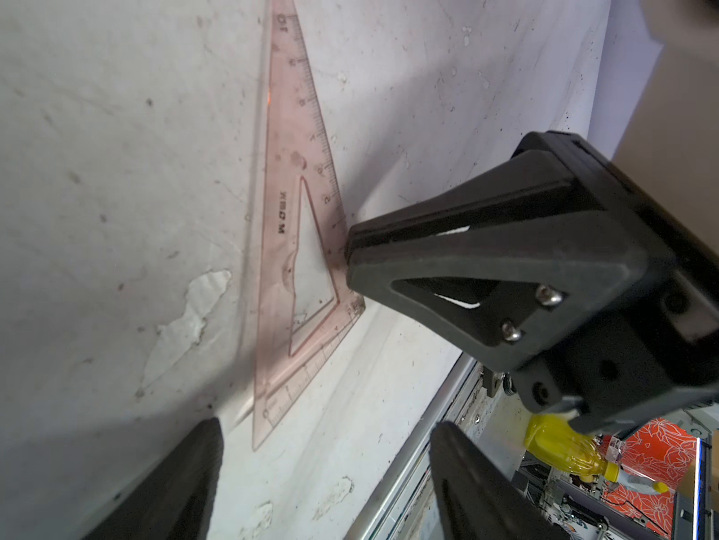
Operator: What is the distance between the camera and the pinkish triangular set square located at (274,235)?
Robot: 9.5 centimetres
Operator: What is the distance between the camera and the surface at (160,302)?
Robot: 7.3 centimetres
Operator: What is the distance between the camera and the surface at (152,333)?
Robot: 7.3 centimetres
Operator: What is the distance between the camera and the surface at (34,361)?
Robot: 5.6 centimetres
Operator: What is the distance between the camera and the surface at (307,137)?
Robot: 9.6 centimetres
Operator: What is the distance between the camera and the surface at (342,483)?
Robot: 16.0 centimetres
